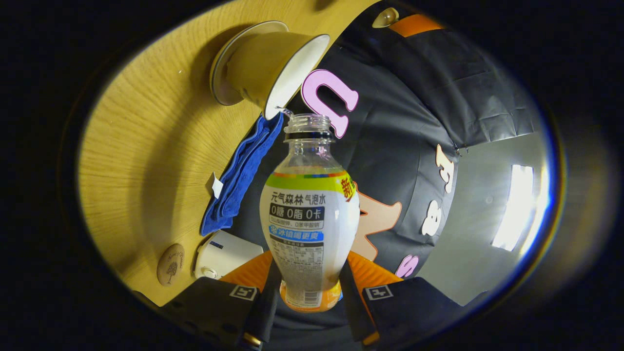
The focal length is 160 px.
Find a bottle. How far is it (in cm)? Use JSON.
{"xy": [308, 198], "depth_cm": 7.1}
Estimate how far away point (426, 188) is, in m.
0.710
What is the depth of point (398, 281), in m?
0.068
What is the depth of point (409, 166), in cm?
68.6
